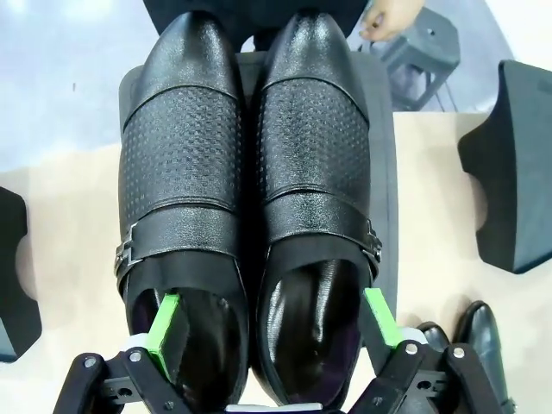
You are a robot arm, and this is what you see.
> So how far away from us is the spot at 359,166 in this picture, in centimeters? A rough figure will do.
17 cm.
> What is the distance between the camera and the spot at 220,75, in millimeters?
169 mm.
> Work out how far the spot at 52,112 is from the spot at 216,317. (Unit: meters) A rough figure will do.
1.32 m.
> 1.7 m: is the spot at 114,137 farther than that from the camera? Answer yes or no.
No.
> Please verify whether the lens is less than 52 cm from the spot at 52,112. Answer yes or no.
No.
